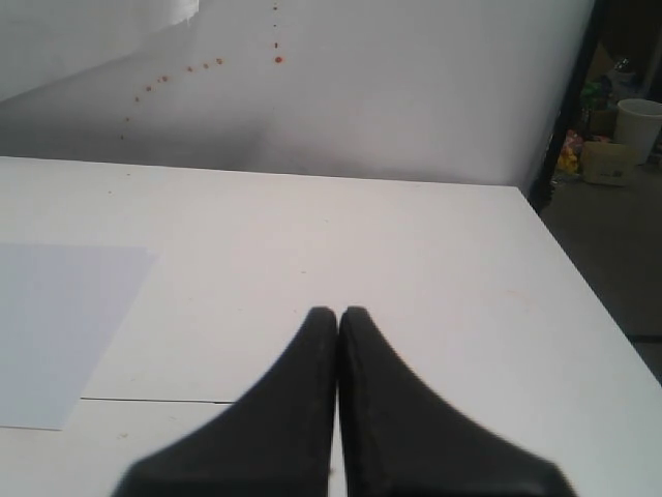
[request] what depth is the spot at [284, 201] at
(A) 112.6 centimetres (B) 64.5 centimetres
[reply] B
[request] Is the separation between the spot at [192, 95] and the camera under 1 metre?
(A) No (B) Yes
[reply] B
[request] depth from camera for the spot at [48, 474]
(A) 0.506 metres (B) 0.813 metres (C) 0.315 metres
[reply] C
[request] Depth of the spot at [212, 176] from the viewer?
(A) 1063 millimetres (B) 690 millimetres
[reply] B
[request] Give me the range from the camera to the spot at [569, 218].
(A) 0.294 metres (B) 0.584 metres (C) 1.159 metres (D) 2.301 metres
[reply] D
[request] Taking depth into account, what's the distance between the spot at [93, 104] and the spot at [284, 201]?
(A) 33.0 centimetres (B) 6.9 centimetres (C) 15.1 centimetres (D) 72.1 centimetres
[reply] A
